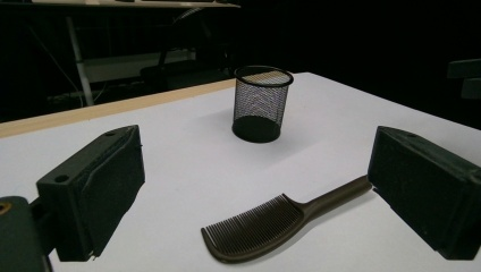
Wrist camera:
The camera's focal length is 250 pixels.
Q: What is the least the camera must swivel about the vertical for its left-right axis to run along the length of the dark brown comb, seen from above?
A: 29°
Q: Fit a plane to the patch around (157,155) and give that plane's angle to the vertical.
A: 90°
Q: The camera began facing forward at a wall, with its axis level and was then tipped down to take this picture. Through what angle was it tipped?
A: 32°
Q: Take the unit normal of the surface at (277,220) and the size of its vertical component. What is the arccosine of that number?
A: 9°
